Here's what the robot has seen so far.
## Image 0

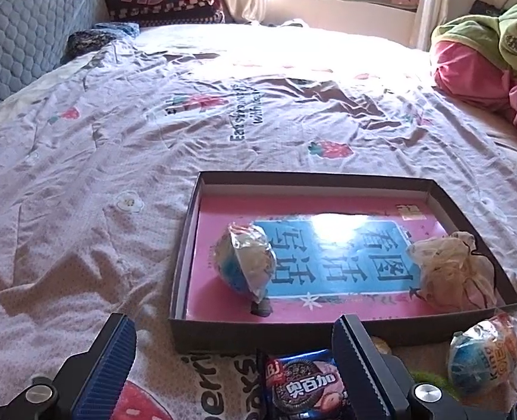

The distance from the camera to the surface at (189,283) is 32.0 centimeters.
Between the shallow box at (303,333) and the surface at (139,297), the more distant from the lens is the surface at (139,297).
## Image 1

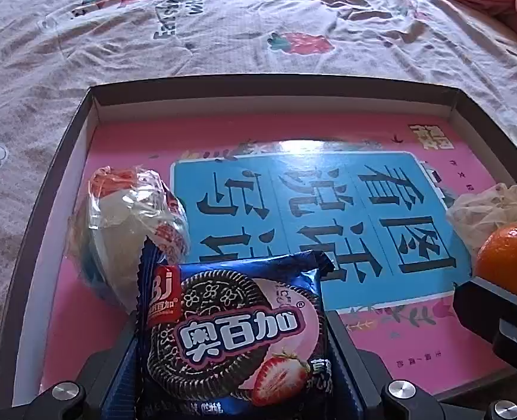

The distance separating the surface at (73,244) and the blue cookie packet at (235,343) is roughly 8.1 centimeters.
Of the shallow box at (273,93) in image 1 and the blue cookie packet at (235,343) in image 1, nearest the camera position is the blue cookie packet.
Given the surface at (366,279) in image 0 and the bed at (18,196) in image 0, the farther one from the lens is the bed at (18,196) in image 0.
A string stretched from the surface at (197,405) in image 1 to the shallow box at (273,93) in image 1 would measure 22.7 centimeters.
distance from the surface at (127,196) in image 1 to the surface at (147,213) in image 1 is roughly 1.2 centimeters
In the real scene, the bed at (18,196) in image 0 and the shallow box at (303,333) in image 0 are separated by 38.0 centimeters, point to point.
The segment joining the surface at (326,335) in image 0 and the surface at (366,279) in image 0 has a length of 9.7 centimeters.
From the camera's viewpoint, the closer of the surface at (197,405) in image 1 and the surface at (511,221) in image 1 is the surface at (197,405) in image 1.
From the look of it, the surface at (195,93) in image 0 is 71.5 centimeters from the camera.
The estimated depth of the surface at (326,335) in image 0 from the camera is 25.3 centimeters.
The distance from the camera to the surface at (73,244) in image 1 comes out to 13.3 centimeters.
